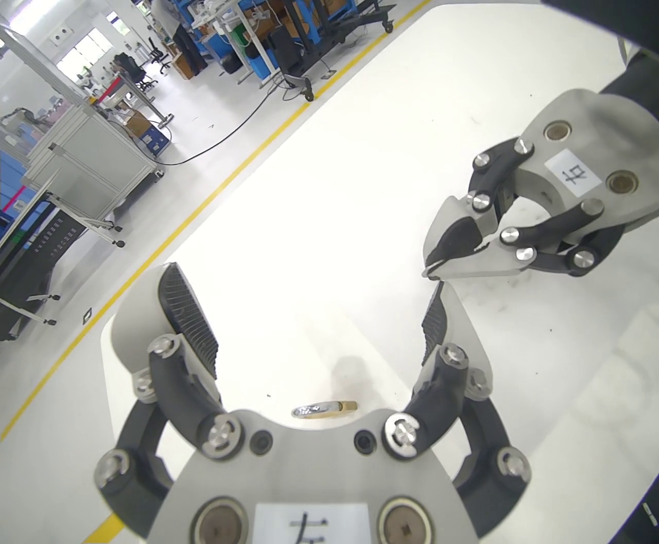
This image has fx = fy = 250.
pixel (328, 53) range from camera: 226 cm
pixel (139, 259) range from camera: 205 cm
pixel (307, 64) range from camera: 204 cm
pixel (259, 161) range from camera: 195 cm
pixel (471, 52) range from camera: 38 cm
pixel (133, 352) range from camera: 8 cm
viewer distance to pixel (540, 174): 12 cm
true distance pixel (133, 352) to pixel (540, 174): 19 cm
